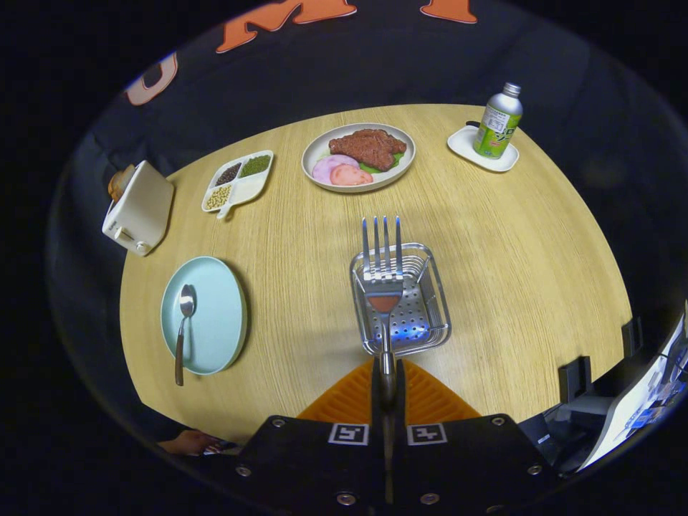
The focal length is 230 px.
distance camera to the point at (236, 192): 42.7 cm
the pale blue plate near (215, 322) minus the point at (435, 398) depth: 24.1 cm
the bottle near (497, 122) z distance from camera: 24.7 cm
